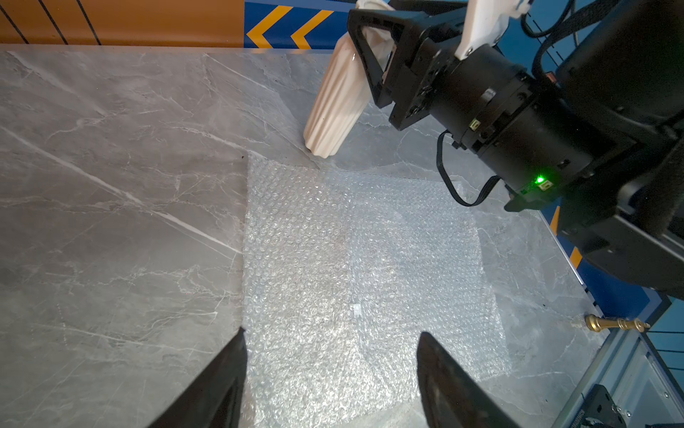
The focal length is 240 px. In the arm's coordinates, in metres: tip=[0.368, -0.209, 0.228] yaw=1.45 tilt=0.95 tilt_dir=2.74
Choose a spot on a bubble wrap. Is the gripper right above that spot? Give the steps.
Bubble wrap: at (364, 257)
Spot straight below the gripper: (270, 334)
Offset right in the picture: about 0.123 m
Offset up in the picture: about 0.092 m
Picture right, in the arm's axes = (cos(yaw), sin(yaw)) = (cos(1.45), sin(1.45)) = (0.121, 0.993)
Picture up, in the arm's axes = (-sin(yaw), cos(yaw)) = (-0.993, 0.121)
Move = offset right * picture right + offset up * picture up = 0.123 * (0.121, 0.993) + 0.092 * (-0.993, 0.121) = (-0.076, 0.133) m
Target = tip + move = (0.368, -0.209) + (-0.076, 0.133) = (0.292, -0.076) m
Length of the move = sqrt((-0.076)^2 + 0.133^2) = 0.153 m
Lined up (within 0.02 m)? 0.153 >= 0.02, so no
